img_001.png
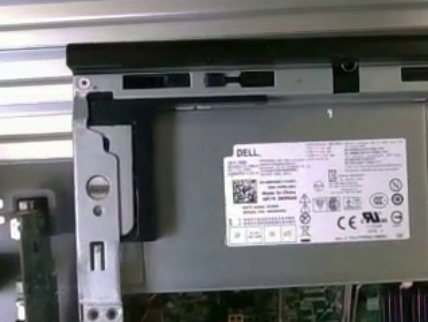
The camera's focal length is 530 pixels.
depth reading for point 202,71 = 9 in.
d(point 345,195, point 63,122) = 9 in.
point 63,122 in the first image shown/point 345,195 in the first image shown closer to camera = Point 345,195 in the first image shown.
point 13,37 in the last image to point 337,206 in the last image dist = 11 in.
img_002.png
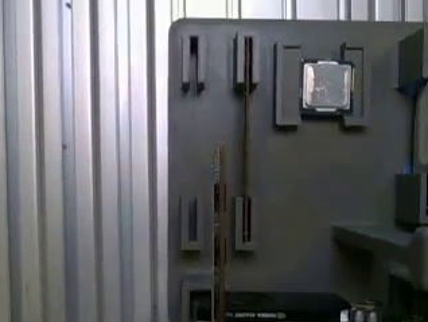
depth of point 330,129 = 15 in.
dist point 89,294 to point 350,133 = 8 in.
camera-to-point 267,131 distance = 15 in.
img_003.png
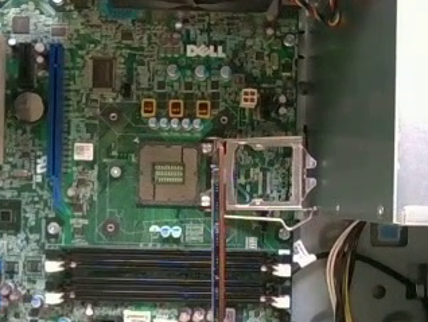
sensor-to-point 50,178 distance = 14 in.
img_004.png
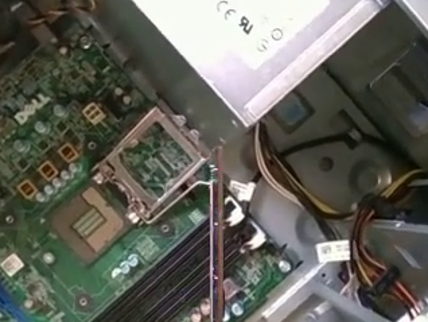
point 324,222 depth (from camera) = 14 in.
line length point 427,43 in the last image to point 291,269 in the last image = 7 in.
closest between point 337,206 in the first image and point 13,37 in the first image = Point 337,206 in the first image.
